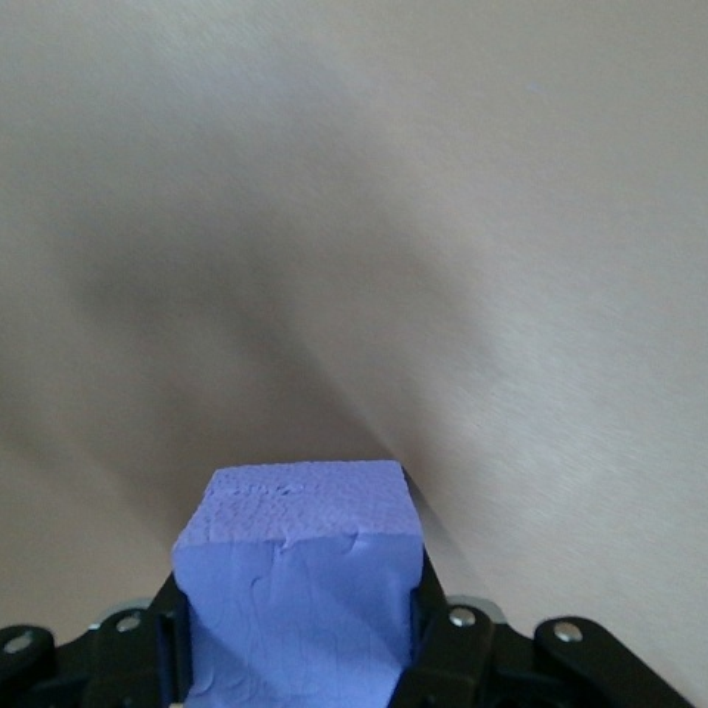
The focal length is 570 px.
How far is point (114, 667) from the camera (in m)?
0.10
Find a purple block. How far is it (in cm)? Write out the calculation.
Pixel: (298, 559)
Endpoints: (179, 584), (416, 584)
Apparent span = 416 - 179 = 237 px
Actual span ≈ 5.2 cm
Distance = focal length × actual span / apparent span = 570 × 5.2 / 237 = 12.5 cm
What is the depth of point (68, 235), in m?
0.19
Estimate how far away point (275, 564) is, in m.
0.12
